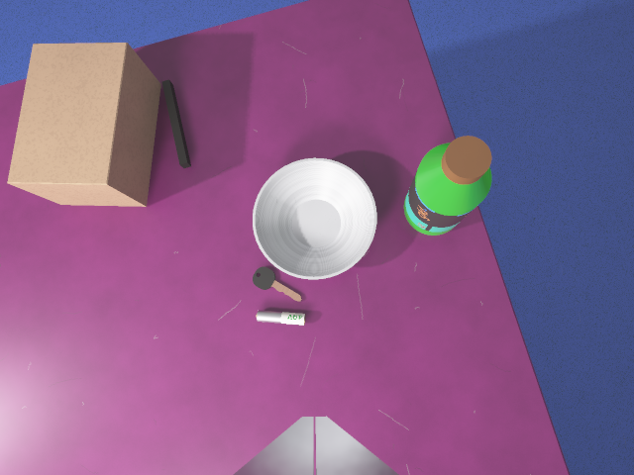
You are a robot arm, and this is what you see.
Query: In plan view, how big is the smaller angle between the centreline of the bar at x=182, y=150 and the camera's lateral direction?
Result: 75 degrees
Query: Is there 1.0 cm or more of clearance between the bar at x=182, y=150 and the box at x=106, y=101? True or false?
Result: False
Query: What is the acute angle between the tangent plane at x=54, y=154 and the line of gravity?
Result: 90 degrees
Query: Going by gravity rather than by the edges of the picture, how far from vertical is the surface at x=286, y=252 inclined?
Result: 52 degrees
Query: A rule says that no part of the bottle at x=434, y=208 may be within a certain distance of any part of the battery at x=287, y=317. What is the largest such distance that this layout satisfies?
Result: 13.0 cm
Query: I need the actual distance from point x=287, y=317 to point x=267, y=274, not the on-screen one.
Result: 4.5 cm
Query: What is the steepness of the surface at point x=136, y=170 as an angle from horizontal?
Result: 90 degrees
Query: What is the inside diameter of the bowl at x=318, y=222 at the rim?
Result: 10.8 cm
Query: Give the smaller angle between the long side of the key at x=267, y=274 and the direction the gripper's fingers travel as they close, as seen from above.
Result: 31 degrees
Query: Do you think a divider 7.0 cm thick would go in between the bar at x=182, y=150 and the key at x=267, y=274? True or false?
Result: True
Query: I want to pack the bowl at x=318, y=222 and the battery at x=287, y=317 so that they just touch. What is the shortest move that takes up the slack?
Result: 3.7 cm
